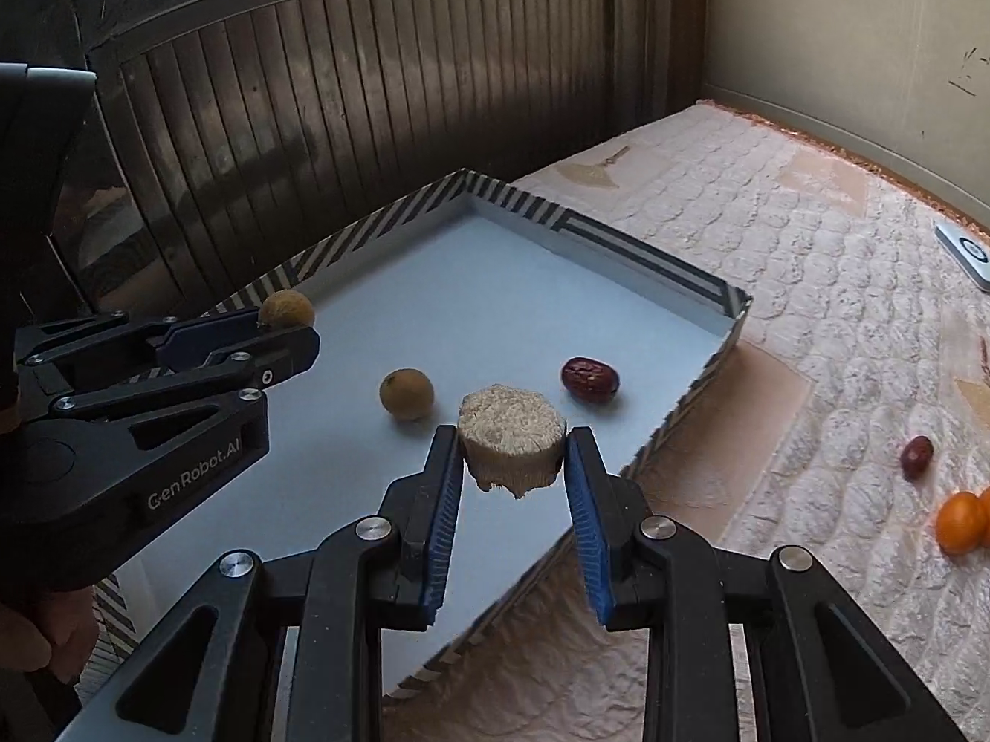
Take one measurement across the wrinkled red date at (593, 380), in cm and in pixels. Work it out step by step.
Actual span ≈ 2.8 cm
Edge pixels: (560, 374), (618, 386)
Span in pixels = √((618 − 560)² + (386 − 374)²) = 59 px
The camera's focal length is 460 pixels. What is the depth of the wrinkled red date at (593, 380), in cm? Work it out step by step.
Depth = focal length × actual span ÷ span in pixels = 460 × 2.8 ÷ 59 = 21.8 cm
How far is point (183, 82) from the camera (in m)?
0.241
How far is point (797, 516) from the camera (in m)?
0.160
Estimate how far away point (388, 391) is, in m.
0.203
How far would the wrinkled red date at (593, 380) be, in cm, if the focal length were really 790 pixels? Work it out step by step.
Depth = focal length × actual span ÷ span in pixels = 790 × 2.8 ÷ 59 = 37.5 cm
